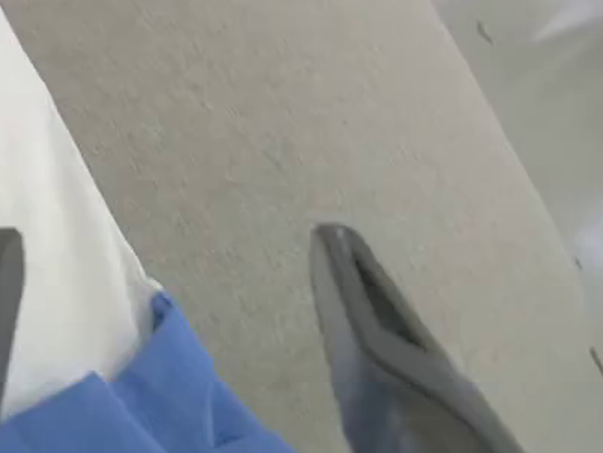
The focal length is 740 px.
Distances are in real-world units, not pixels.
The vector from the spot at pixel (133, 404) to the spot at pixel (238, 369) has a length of 2 inches.
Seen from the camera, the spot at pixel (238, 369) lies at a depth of 12 inches.
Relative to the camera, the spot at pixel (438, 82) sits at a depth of 22 inches.
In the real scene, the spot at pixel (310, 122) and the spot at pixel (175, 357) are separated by 7 inches, point to point.
